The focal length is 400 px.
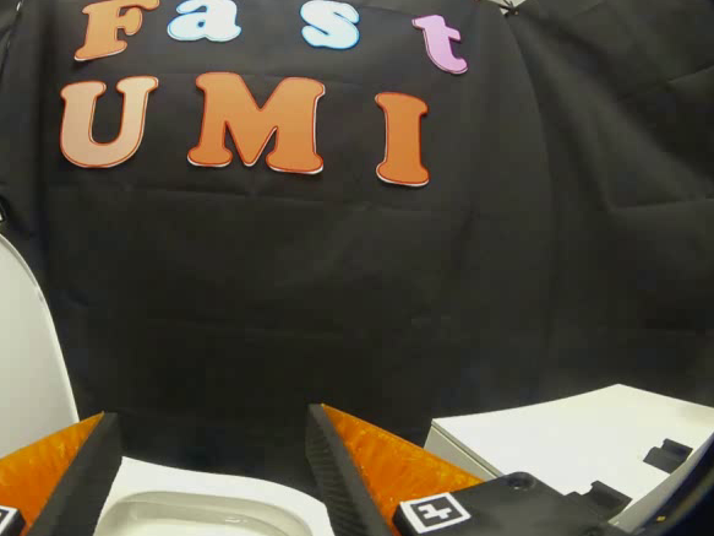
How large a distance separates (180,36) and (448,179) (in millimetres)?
997

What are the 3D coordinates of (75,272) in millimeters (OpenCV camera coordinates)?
(-834, 23, 990)

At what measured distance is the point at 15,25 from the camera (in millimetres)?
809

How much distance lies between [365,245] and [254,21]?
0.903 meters

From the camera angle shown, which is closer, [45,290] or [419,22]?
[45,290]

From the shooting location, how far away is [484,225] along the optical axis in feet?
4.064

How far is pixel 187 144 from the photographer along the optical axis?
3.293ft

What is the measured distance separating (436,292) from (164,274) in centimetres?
80.1

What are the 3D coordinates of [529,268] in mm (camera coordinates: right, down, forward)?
(597, 4, 1279)

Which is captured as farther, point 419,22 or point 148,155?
point 419,22

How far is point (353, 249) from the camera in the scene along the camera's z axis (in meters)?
1.133

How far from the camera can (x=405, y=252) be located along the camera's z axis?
1176mm

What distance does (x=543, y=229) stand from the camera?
1285mm

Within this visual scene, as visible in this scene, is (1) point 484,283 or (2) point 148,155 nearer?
(2) point 148,155

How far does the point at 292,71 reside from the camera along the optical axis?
107.4cm

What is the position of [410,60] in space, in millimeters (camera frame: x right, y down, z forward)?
(239, -769, 1183)

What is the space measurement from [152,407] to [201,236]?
64.9 centimetres

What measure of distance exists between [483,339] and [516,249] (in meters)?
0.339

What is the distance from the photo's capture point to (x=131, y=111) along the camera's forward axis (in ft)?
3.162

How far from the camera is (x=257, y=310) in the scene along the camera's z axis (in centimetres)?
108.3

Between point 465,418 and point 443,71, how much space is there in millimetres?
1182
